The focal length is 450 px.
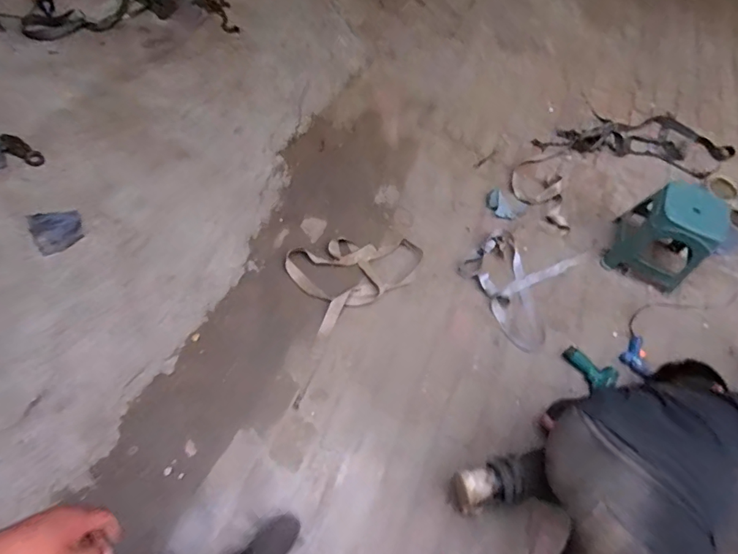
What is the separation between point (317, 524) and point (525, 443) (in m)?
0.742

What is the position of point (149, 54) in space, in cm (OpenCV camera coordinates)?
(-118.6, -120.2, 239.1)

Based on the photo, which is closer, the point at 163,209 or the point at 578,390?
the point at 578,390

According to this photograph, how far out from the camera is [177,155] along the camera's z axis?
2.003 m

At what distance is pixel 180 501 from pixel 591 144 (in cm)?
232.3

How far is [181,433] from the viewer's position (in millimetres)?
1414

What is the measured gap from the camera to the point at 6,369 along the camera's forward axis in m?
1.339

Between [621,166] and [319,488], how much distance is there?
201.2 cm

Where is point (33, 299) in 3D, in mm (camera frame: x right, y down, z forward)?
(-1170, 80, 1528)

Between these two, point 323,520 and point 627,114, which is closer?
point 323,520

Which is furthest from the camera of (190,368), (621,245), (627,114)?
(627,114)

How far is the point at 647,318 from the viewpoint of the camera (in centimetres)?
185.5

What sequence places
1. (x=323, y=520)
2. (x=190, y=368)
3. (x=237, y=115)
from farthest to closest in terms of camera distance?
(x=237, y=115) > (x=190, y=368) > (x=323, y=520)

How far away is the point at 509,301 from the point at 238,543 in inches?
50.46

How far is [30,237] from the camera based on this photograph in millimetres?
1588

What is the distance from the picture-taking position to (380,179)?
2114 mm

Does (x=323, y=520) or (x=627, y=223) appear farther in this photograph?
(x=627, y=223)

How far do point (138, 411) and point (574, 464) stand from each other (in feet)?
4.159

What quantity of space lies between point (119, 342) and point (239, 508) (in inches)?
26.51

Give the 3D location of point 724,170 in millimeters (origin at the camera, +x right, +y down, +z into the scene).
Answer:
(1764, -533, 2338)

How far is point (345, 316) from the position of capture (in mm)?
1692

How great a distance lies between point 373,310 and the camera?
1717 millimetres

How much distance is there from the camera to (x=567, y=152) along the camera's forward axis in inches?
88.68
